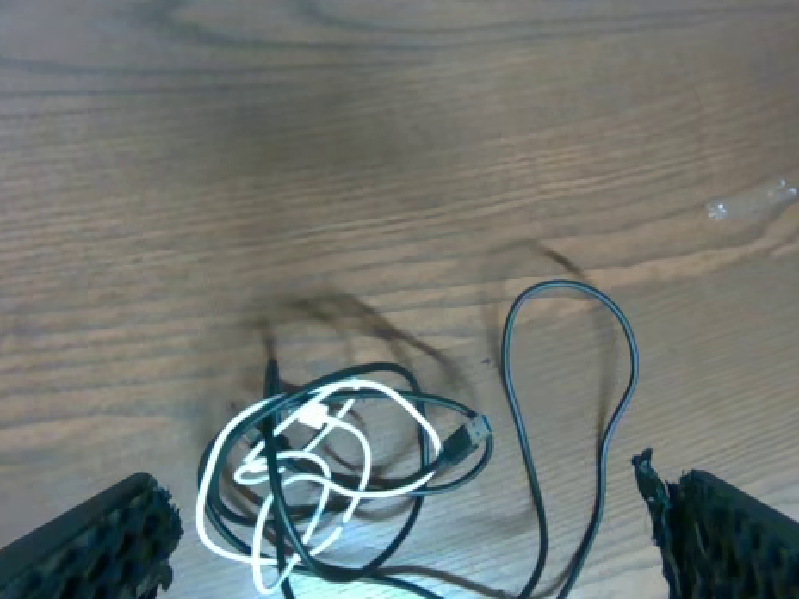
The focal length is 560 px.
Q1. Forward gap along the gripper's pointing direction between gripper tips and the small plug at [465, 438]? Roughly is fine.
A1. 16 centimetres.

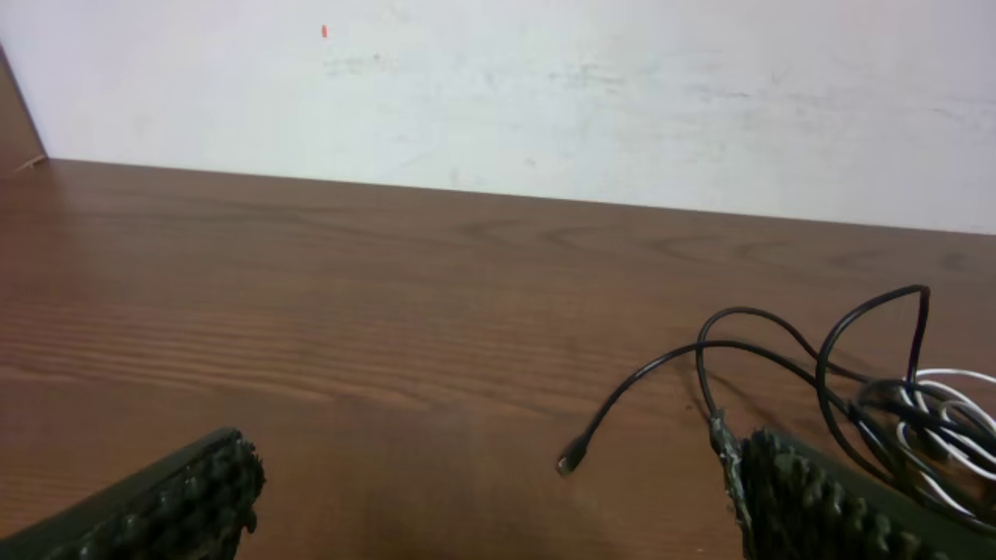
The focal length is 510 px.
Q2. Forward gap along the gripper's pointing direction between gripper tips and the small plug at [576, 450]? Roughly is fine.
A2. 15 centimetres.

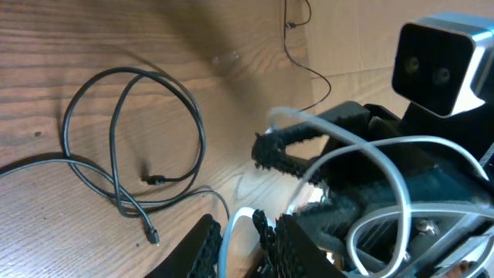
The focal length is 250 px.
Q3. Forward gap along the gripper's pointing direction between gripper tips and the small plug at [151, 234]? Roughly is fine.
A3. 15 centimetres.

